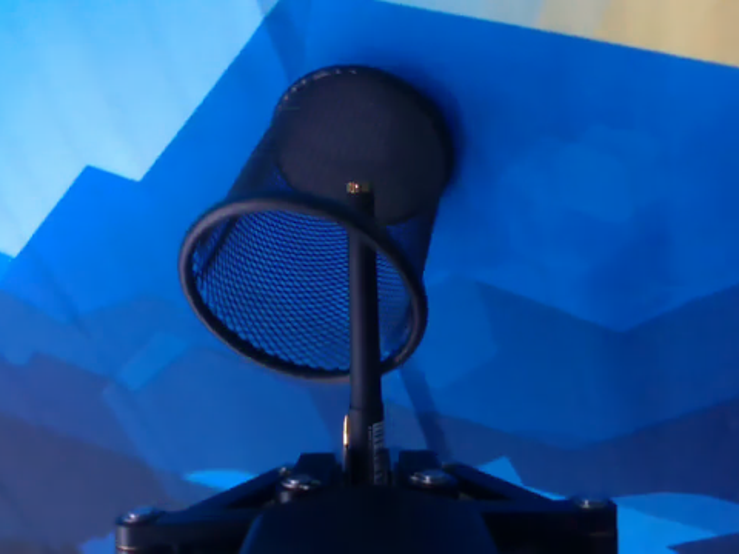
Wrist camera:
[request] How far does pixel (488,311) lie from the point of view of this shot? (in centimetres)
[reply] 35.8 cm, roughly.
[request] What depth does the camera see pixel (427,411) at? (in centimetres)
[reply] Roughly 40.2 cm from the viewpoint.
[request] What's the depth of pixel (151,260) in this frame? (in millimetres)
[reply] Depth: 415 mm.
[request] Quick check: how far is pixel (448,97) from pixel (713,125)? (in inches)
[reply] About 4.3 in, straight-line.
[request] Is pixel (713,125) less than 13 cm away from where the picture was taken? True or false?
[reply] false
